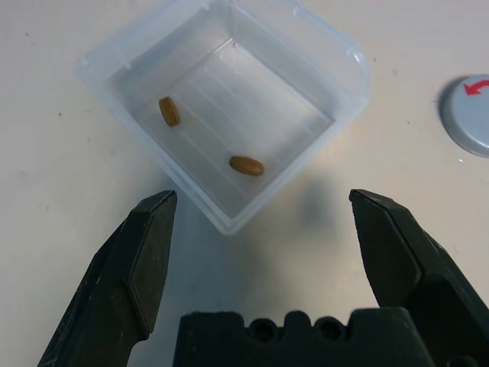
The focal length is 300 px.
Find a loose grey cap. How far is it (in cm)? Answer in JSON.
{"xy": [469, 115], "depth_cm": 17.2}
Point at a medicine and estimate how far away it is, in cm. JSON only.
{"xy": [246, 165], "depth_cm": 17.1}
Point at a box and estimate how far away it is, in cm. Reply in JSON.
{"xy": [228, 115], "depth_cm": 19.3}
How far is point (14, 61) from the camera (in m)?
0.214
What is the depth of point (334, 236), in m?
0.165
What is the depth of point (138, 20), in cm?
22.4
